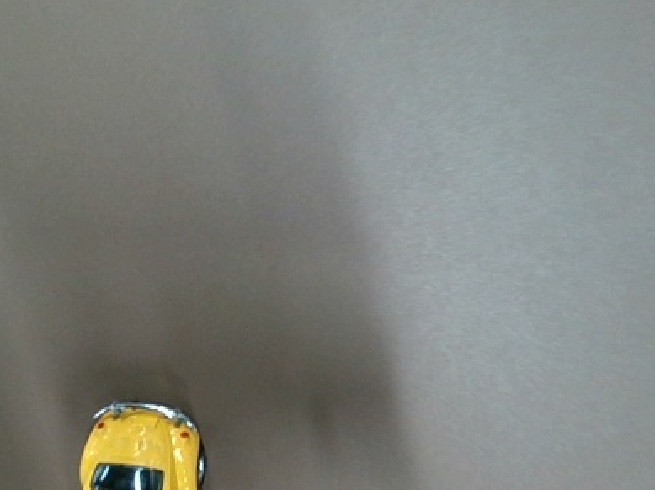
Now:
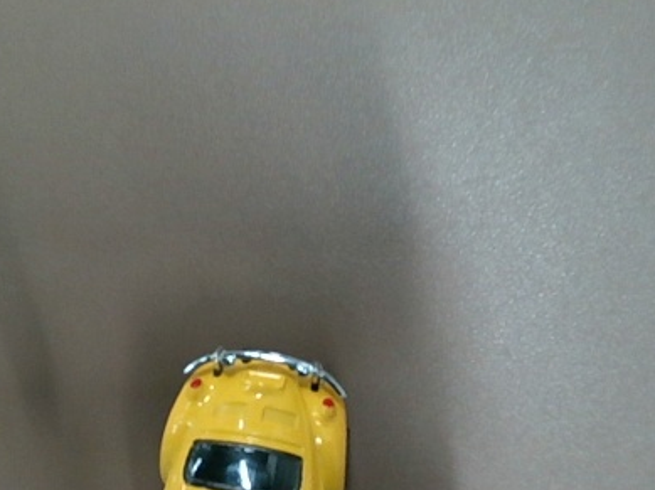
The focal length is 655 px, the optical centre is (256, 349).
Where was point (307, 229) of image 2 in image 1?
[171, 319]
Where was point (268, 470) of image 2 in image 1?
[143, 480]
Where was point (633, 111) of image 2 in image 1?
[371, 238]
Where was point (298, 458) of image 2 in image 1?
[161, 472]
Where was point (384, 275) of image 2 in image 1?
[223, 347]
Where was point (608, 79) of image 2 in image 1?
[353, 219]
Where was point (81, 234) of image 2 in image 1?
[23, 326]
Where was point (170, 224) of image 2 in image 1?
[82, 318]
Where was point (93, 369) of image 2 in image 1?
[37, 416]
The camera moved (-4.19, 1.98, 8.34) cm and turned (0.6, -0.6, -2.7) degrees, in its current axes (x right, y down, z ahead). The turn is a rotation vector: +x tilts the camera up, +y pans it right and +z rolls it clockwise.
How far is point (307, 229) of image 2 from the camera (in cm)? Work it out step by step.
Same point in image 1: (171, 319)
Lens distortion: small
With the camera's turn undone = (171, 319) rotated by (-0.6, 0.6, 2.7) degrees = (179, 322)
Shift in x = 179 - 307 = -128 px
Pixels from centre = 179 - 256 = -77 px
Depth = (focal length * move right - pixels from centre * move ahead) / shift = (655 * (-4.19) - (-77) * 8.34) / (-128) = (-2744.45 - (-642.18)) / (-128) = -2102.27 / (-128) = 16.4 cm
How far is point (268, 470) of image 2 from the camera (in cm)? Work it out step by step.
Same point in image 1: (143, 480)
Lens distortion: small
With the camera's turn undone = (143, 480) rotated by (-0.6, 0.6, 2.7) degrees = (144, 482)
Shift in x = 144 - 268 = -124 px
Pixels from centre = 144 - 256 = -112 px
Depth = (focal length * move right - pixels from centre * move ahead) / shift = (655 * (-4.19) - (-112) * 8.34) / (-124) = (-2744.45 - (-934.08)) / (-124) = -1810.37 / (-124) = 14.6 cm
